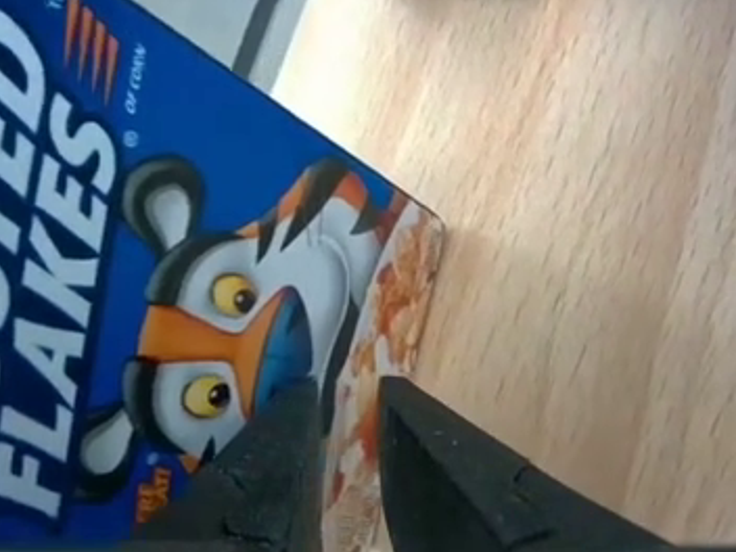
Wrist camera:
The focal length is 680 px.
Prompt: Measure the spot at (316, 251) to the spot at (327, 224), straight line. Use centimetres. Number only.
Response: 0.5

Prompt: Please report the distance between the lens and the spot at (316, 251). Use centimetres. Number only.
Response: 10.5

Prompt: Does the spot at (327, 224) lie farther from the camera than the spot at (406, 74)? True or false?
Response: False.

Prompt: As seen in the photo, which lies farther from the camera: the spot at (663, 101) or the spot at (53, 492)?
Response: spot at (663, 101)

Prompt: Calculate the distance from the spot at (38, 379) to the spot at (406, 74). Use centimetres. Number only.
Response: 11.5

